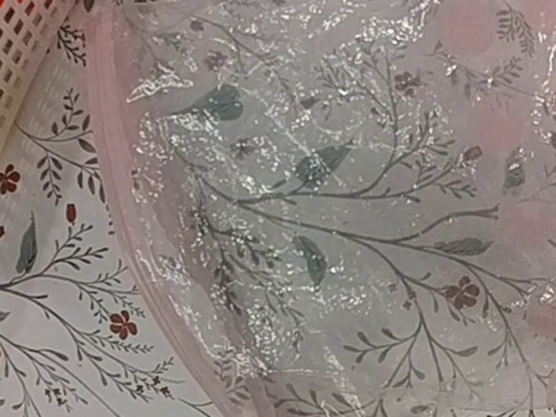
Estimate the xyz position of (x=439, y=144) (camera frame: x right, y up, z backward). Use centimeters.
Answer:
(7.7, 3.2, -20.9)

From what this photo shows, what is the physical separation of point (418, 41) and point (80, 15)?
0.188 metres

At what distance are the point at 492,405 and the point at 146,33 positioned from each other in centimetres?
26.1

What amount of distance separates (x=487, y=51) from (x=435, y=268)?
11.9 cm

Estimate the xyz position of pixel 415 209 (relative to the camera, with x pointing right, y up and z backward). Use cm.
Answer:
(6.4, 0.0, -20.5)

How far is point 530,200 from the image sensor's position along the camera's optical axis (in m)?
0.202

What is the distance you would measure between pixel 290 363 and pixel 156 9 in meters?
0.196

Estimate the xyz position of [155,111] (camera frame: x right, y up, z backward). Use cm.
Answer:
(-6.2, 4.9, -22.0)

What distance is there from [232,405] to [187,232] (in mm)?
84

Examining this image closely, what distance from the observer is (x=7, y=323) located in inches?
8.28

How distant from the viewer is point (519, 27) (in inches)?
8.47

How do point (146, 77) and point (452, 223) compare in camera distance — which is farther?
point (146, 77)

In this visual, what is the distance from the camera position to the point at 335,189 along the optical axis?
20.9 cm

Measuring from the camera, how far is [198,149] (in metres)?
0.216

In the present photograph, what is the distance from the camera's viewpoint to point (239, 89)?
0.219 m

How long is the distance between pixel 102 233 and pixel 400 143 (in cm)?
15.1

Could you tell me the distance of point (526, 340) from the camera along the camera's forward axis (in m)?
0.192

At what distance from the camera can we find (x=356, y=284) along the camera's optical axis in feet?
0.663

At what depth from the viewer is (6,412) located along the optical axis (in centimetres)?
20.4

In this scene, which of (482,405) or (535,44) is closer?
(482,405)
